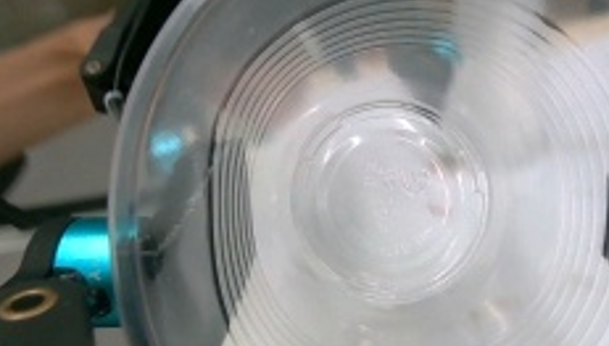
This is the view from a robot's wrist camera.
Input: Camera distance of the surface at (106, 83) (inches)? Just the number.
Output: 8.2
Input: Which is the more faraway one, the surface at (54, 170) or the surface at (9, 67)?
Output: surface at (54, 170)
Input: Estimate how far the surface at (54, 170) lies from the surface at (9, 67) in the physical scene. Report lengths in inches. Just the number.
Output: 65.2
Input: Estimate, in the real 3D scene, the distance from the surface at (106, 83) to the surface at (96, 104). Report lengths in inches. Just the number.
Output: 0.5
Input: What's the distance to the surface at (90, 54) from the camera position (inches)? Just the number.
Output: 8.5
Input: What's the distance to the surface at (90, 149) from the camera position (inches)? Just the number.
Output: 77.9
